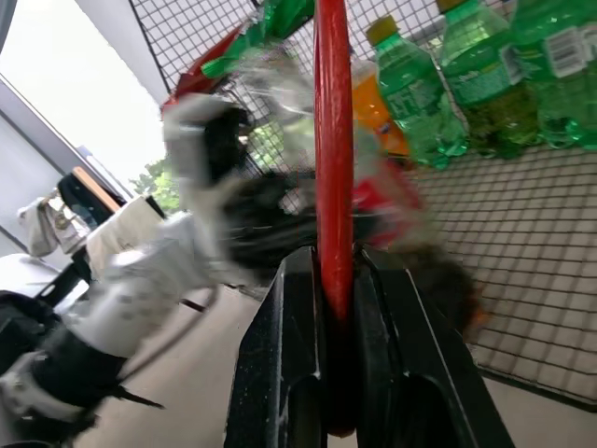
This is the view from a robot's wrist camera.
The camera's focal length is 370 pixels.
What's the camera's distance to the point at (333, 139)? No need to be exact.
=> 7 centimetres.
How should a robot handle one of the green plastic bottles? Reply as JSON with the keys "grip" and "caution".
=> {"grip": "Close the jaws gently around the body of the bottle", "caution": "Don't squeeze hard, as thin plastic can crumple or slip"}
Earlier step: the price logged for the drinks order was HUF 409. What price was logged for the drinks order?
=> HUF 409
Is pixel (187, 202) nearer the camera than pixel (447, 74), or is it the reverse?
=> Pixel (187, 202).
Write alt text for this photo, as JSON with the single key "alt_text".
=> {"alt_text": "Wrist camera view of a black gripper with a long red object between its jaws, a blurred robot arm on the left and plastic bottles by a wire mesh"}
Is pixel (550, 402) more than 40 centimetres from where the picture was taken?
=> No.
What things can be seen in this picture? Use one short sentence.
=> There are green plastic bottles, a wire mesh, a long red object, a black gripper, a blurred white and black robot arm, and some cloths hanging at the left.
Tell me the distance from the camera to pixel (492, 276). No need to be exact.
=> 25 centimetres.
